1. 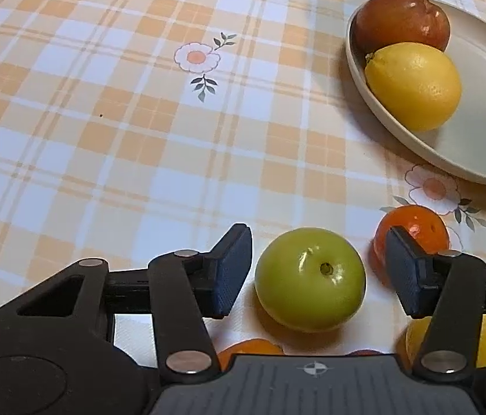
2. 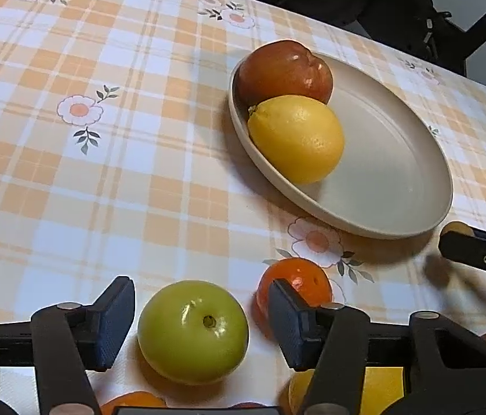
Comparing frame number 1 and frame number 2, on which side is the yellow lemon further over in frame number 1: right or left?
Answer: right
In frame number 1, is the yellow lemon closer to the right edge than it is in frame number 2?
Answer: yes
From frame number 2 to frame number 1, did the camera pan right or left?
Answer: left
